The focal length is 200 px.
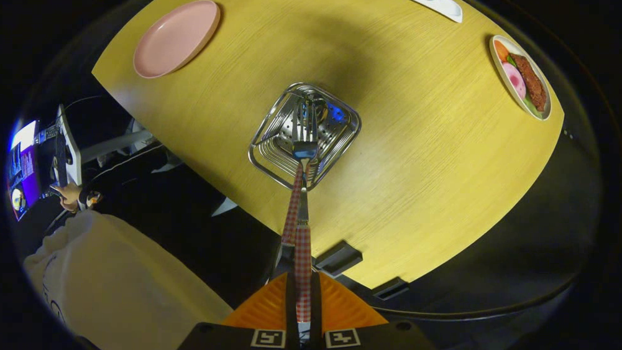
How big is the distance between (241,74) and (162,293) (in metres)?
0.332

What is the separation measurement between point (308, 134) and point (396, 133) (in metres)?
0.132

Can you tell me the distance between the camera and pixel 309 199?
0.298 meters

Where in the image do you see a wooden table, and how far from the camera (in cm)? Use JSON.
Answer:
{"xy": [431, 151], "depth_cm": 24.6}

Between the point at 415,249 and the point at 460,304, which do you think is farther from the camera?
the point at 460,304

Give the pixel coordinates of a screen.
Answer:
(24, 170)

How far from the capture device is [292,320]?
0.070 metres

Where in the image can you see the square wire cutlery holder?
(276,151)

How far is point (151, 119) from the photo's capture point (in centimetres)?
28.0

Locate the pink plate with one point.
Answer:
[176, 38]

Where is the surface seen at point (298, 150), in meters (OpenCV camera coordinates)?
(-0.011, -0.025, 0.178)

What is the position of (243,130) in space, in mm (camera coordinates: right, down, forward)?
(-95, -75, 272)

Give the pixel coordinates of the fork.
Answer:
(304, 132)

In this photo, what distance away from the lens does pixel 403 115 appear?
236 mm

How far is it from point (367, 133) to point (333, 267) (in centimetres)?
26.1

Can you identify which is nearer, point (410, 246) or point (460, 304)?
point (410, 246)

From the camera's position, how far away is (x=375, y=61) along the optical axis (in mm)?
216

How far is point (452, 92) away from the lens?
0.210 metres

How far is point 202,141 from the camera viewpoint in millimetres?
285

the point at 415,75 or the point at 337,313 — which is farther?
the point at 415,75

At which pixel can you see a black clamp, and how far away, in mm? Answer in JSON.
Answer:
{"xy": [338, 257], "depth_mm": 316}

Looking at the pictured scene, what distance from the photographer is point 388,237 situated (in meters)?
0.304

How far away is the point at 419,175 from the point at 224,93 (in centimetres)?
30.8
